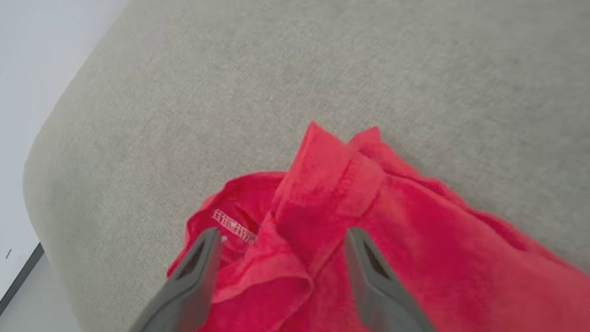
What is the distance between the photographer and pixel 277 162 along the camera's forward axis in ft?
0.71

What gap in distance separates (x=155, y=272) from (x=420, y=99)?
0.23 m

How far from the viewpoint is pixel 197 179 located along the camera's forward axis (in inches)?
9.52

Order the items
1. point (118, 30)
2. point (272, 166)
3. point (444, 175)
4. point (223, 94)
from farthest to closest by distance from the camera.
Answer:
point (118, 30) > point (223, 94) > point (272, 166) > point (444, 175)

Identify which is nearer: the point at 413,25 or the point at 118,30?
the point at 413,25

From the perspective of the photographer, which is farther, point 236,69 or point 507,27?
point 236,69

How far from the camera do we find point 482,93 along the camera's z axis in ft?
0.62

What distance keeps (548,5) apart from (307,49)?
0.16m

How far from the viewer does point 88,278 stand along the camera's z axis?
10.71 inches

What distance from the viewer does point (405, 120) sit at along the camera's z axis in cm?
19.8

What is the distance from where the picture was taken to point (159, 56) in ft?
1.08

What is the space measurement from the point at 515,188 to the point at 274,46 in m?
0.20

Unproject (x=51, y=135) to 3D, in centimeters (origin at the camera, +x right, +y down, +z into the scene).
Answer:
(-31.3, -4.0, 37.4)

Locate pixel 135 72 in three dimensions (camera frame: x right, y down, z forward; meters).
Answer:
(-0.179, -0.105, 0.338)

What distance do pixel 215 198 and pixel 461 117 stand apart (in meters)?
0.15

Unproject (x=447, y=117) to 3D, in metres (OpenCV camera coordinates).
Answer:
(0.090, -0.028, 0.190)

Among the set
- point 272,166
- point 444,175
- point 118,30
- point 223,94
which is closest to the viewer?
point 444,175

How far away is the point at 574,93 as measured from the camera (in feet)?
0.57

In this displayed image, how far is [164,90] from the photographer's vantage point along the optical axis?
0.989ft

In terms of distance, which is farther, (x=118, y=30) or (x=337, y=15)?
(x=118, y=30)

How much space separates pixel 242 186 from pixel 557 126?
17.1 cm

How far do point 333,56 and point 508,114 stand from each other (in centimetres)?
12.2

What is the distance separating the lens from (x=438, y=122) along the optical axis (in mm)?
191
